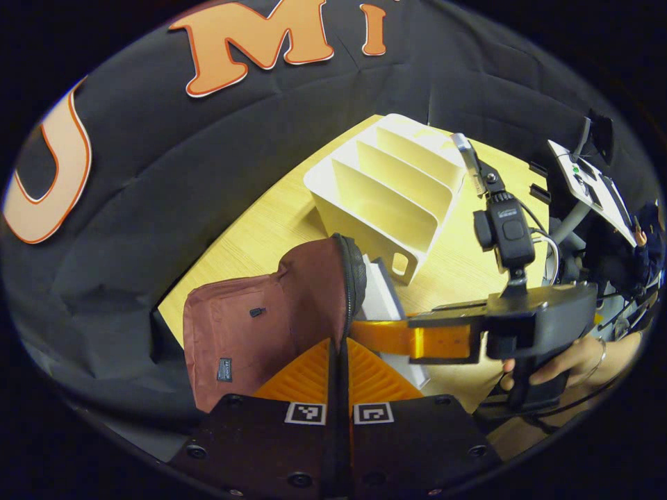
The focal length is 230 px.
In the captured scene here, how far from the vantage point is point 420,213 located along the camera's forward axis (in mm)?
357

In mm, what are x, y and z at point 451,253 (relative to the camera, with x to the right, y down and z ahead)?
(257, 6, 437)

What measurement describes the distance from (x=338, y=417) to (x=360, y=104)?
93.2 cm

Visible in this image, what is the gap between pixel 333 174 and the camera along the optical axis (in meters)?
0.420

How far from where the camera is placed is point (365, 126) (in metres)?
0.756

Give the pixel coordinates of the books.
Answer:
(377, 295)

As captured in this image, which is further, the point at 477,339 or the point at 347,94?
the point at 347,94

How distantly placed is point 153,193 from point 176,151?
3.79 inches

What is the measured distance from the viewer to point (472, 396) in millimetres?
270

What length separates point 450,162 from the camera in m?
0.382

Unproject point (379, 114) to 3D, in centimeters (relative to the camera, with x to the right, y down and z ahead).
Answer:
(21.1, -71.3, 83.5)

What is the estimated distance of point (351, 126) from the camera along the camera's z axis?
0.740 m

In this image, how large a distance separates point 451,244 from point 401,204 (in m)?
0.181

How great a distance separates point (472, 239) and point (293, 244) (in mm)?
424

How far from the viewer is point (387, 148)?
47.3 centimetres

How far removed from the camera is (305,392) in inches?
3.17

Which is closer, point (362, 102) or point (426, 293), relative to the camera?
point (426, 293)
